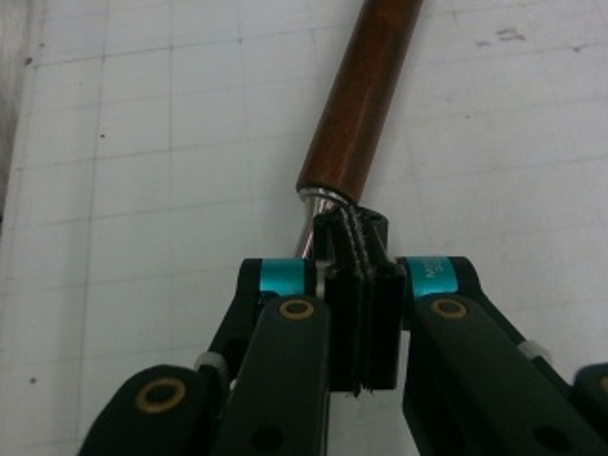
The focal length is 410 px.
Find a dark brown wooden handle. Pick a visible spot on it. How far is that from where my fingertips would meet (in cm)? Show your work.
Where the fingertips would meet: pixel (335, 259), depth ≈ 11.2 cm
Dark brown wooden handle: pixel (339, 160), depth ≈ 9.8 cm
Forward = object depth − fingertip depth = 9.8 − 11.2 = -1.4 cm
Right of the fingertips ≈ 0.0 cm
Down from the fingertips ≈ -2.5 cm
Straight-line distance = √(forward² + right² + down²) = √((-1.4)² + 0.0² + (-2.5)²) = 2.9 cm
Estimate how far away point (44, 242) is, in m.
0.12
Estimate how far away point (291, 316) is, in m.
0.07
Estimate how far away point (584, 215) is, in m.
0.11
